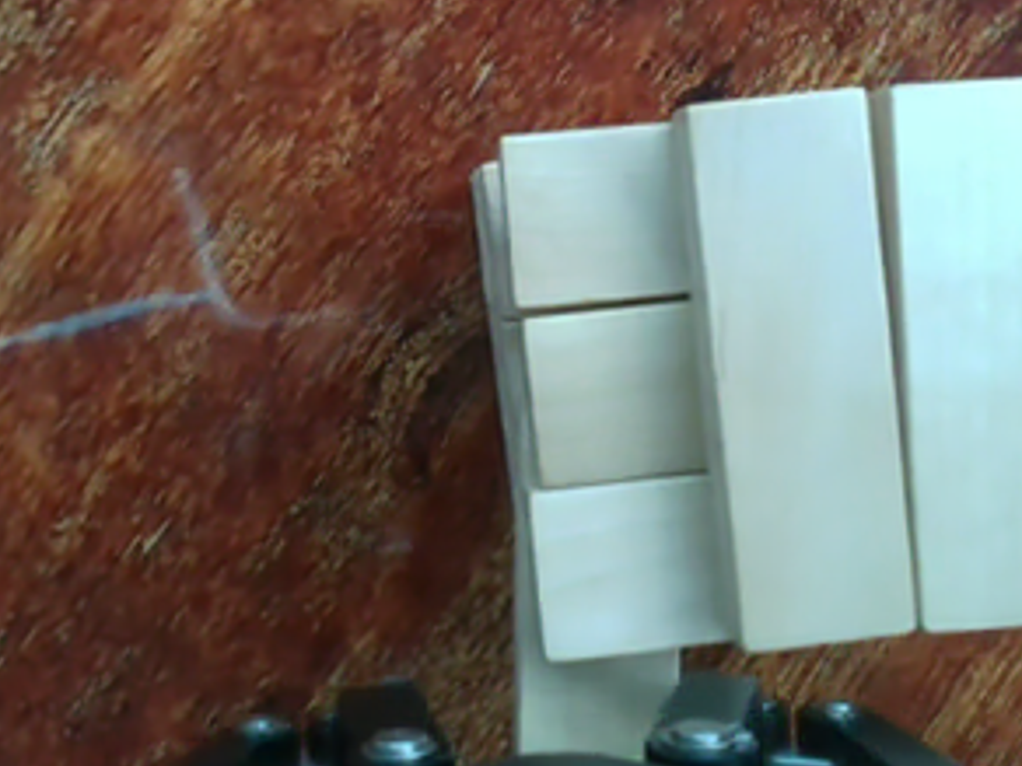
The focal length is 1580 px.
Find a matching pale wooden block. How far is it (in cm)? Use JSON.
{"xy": [974, 138], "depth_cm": 21.7}
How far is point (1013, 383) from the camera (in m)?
0.219
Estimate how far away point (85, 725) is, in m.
0.308
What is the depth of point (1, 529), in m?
0.306
